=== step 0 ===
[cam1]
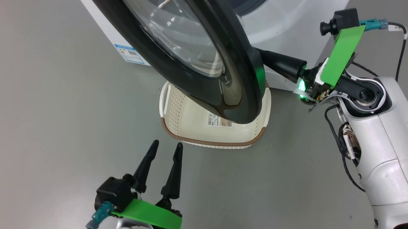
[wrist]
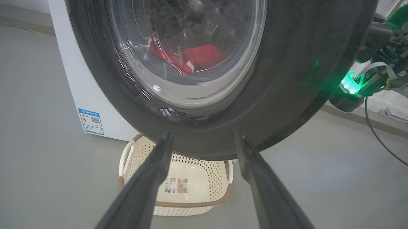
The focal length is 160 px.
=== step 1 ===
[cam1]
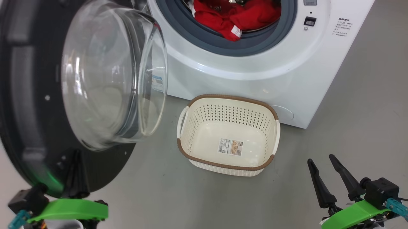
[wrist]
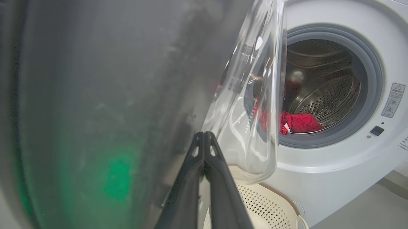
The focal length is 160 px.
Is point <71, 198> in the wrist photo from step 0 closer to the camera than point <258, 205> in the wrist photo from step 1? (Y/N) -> Y.
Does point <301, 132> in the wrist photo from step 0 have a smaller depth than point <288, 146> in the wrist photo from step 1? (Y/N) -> N.
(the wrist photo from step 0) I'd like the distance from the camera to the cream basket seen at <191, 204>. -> Approximately 34.7 cm.
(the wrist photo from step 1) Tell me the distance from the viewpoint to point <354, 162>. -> Approximately 39.7 cm.
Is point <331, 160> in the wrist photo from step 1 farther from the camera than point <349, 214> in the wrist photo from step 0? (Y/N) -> N.
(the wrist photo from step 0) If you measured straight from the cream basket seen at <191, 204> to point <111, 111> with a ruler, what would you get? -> Approximately 35.7 cm.
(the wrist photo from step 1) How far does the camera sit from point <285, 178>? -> Approximately 50.2 cm.
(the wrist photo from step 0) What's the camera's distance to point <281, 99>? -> Approximately 17.5 cm.
